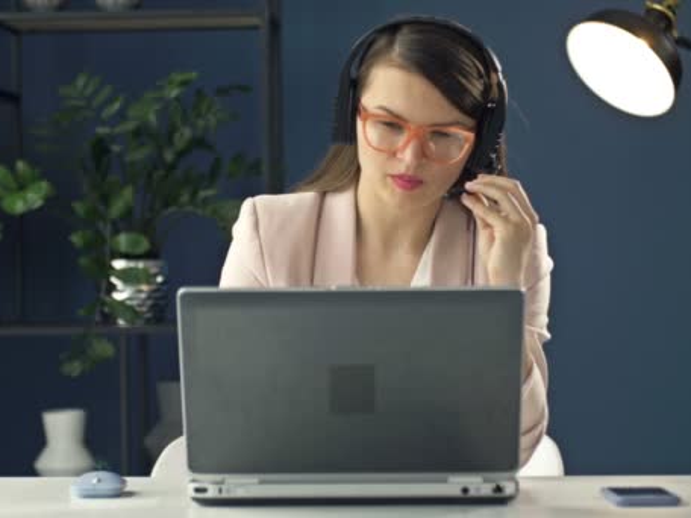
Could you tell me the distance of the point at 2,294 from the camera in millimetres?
3641

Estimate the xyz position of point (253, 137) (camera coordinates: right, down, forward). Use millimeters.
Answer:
(-253, -337, 3621)

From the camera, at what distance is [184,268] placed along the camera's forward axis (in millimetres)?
3635

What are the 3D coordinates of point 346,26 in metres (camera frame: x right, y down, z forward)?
(0.00, -0.64, 3.60)

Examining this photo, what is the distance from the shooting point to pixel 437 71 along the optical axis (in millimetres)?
2022

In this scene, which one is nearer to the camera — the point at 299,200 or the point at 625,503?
the point at 625,503

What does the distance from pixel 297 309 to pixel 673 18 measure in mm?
1016

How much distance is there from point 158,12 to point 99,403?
3.65 ft

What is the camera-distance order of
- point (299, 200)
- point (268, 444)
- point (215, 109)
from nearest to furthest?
point (268, 444), point (299, 200), point (215, 109)

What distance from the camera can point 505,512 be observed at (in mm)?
1509

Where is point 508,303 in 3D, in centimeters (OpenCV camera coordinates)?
(18, 5, 144)

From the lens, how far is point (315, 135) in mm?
3620

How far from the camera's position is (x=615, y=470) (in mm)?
3594

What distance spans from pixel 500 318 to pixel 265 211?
869 millimetres

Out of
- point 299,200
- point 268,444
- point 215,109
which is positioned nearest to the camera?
point 268,444

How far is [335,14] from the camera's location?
360cm

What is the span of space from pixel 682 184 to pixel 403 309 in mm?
2328

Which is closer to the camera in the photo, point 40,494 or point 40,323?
point 40,494

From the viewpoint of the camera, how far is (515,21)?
3.61m

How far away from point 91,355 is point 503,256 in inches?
59.6

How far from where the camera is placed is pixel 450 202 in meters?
2.30

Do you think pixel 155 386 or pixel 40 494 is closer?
pixel 40 494

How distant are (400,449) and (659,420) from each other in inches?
90.5
